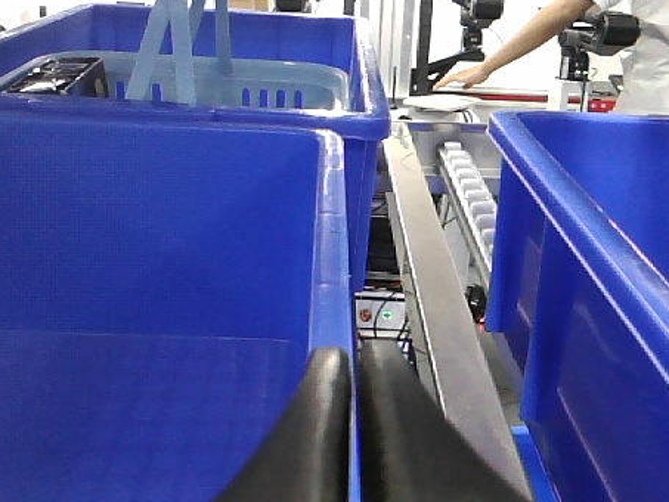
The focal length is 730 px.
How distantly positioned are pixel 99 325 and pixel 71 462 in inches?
5.04

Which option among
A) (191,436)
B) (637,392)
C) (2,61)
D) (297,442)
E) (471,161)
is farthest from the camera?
(471,161)

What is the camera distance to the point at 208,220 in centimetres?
48.3

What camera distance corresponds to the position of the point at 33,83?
61.7cm

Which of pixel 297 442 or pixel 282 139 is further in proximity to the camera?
pixel 282 139

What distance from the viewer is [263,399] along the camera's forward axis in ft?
1.480

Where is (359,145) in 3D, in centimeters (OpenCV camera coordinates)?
(1.7, -7.2, 49.2)

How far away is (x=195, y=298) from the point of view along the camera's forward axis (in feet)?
1.645

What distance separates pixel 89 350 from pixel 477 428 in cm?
26.0

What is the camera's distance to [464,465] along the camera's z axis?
0.082m

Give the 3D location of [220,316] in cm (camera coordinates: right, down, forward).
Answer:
(-7.8, 4.5, 50.5)

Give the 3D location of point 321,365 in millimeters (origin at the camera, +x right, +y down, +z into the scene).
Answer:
(-2, 17, 110)

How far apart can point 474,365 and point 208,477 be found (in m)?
0.175

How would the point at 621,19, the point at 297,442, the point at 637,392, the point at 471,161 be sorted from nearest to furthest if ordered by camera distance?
the point at 297,442 → the point at 637,392 → the point at 471,161 → the point at 621,19

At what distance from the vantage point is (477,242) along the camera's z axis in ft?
2.499

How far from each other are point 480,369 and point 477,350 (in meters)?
0.027

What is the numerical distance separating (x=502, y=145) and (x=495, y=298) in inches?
4.75

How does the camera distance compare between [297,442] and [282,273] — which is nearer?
[297,442]

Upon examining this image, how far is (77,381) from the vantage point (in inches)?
18.14

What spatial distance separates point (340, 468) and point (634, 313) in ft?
0.696

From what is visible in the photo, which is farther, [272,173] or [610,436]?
[272,173]

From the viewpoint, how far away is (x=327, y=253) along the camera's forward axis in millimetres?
313

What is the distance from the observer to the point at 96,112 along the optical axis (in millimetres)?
456
